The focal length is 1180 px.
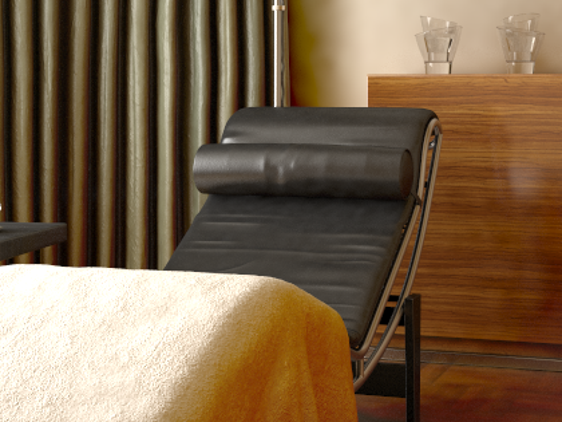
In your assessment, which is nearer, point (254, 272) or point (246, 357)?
point (246, 357)

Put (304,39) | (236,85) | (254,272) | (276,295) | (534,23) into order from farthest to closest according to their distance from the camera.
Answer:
1. (304,39)
2. (236,85)
3. (534,23)
4. (254,272)
5. (276,295)

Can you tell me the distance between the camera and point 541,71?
391cm

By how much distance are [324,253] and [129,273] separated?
79 centimetres

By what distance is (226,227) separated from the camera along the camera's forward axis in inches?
119

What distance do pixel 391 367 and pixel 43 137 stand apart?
4.69 ft

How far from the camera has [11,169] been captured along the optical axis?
146 inches

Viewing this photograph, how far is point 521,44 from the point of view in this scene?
3591 millimetres

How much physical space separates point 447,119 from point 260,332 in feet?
5.83

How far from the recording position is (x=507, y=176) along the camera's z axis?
11.6 ft

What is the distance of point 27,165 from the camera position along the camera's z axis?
3.71m

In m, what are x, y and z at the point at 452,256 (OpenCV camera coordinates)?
(0.53, 0.14, 3.63)

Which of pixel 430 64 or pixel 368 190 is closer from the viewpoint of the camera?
pixel 368 190

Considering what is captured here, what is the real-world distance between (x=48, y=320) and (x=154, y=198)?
6.52 ft

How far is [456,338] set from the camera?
145 inches

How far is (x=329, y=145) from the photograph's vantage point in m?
2.99

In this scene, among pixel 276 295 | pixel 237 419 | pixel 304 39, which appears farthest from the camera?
pixel 304 39

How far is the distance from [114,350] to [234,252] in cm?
106

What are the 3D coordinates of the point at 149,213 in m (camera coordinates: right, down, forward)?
(-0.43, 0.01, 3.94)

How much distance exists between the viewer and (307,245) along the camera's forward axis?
114 inches

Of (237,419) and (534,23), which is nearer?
(237,419)

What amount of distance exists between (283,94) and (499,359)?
1.05 metres

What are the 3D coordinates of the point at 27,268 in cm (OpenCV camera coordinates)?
(-47, 10, 225)
